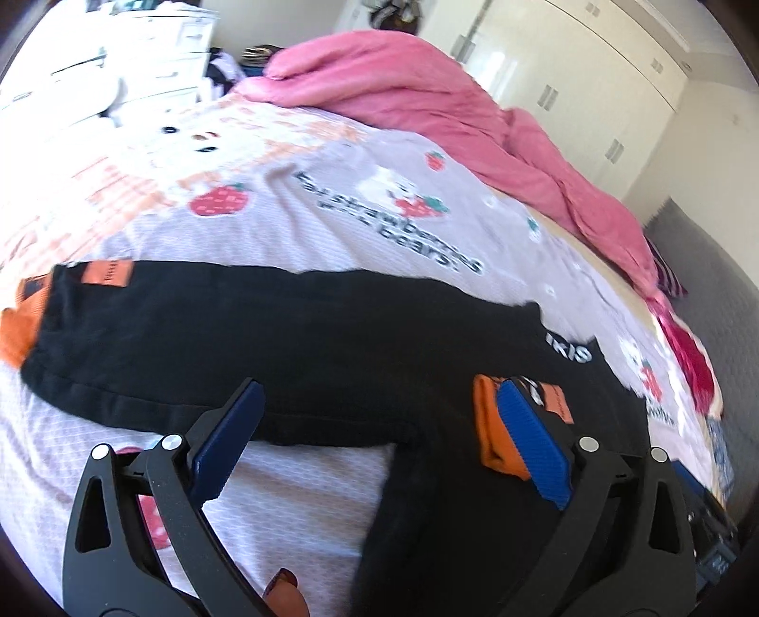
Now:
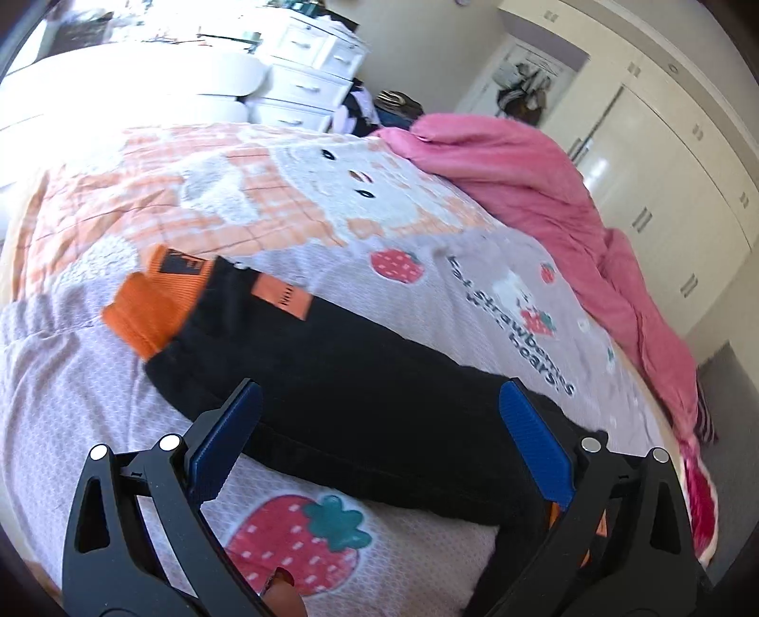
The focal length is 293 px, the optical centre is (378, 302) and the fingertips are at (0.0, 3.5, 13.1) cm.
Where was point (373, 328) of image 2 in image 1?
[192, 268]
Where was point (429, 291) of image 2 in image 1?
[259, 212]
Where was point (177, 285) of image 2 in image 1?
[32, 303]
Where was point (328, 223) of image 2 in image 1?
[158, 192]
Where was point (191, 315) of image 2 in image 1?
[41, 321]
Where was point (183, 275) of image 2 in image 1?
[35, 294]
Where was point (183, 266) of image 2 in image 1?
[35, 286]
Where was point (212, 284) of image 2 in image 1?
[52, 289]
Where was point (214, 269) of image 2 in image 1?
[53, 276]
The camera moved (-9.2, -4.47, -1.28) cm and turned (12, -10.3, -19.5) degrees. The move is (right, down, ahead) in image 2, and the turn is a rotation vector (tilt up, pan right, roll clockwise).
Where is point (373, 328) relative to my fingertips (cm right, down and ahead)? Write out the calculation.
Match in image 1: (192, 268)
Lens distortion: too large to triangulate
Depth by eye ≈ 22.6 cm
Right of the camera = (x - centre x) · depth / focal length = (373 - 378) · 22.6 / 293 = -0.4 cm
Down from the camera = (y - centre y) · depth / focal length = (328 - 302) · 22.6 / 293 = 2.0 cm
From the fingertips = (right, down, depth) - fingertips = (-0.4, 2.0, 22.6) - (0.0, 3.5, 13.1) = (-0.4, -1.5, 9.5) cm
If I closed now, would that point be between the fingertips? no
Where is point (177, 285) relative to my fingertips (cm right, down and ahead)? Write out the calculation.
Match in image 1: (32, 303)
Lens distortion: too large to triangulate
Depth by eye ≈ 15.2 cm
Right of the camera ≈ -12.7 cm
Down from the camera ≈ -1.1 cm
From the fingertips = (right, down, depth) - fingertips = (-12.7, -1.1, 15.2) - (0.0, 3.5, 13.1) = (-12.7, -4.6, 2.1) cm
If I closed now, would that point be between the fingertips? no
